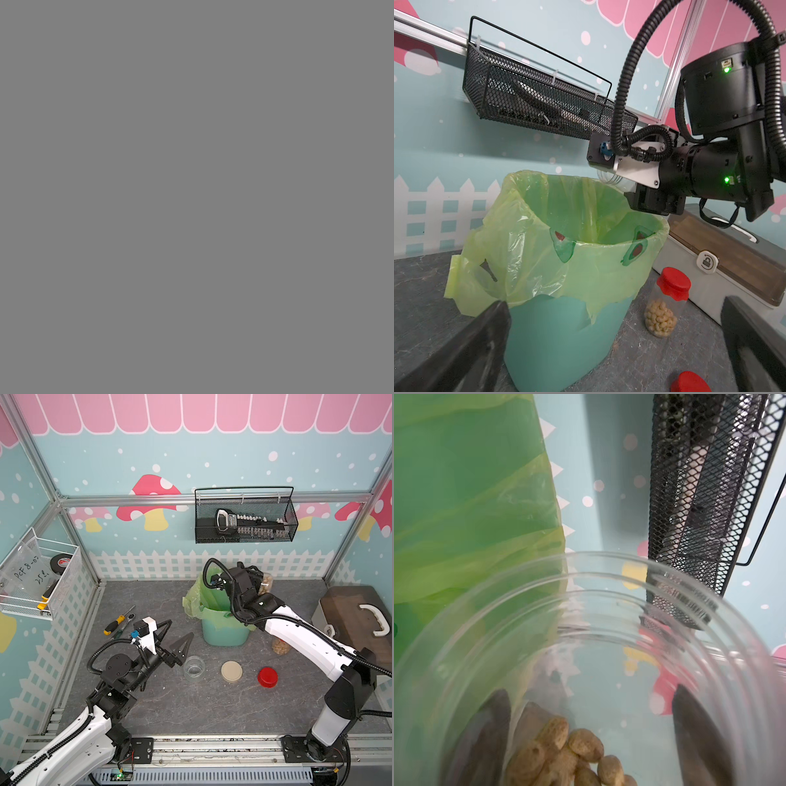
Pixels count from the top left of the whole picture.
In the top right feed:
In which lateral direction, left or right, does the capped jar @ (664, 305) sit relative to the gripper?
right

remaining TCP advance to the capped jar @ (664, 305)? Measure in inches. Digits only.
9.7

